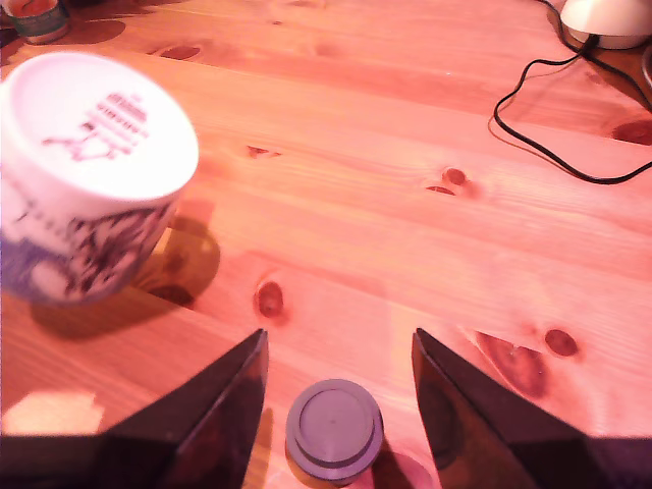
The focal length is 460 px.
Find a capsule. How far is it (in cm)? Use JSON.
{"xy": [335, 429], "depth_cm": 17.3}
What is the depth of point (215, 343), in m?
0.25
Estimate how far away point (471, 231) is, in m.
0.29
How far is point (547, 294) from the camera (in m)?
0.25
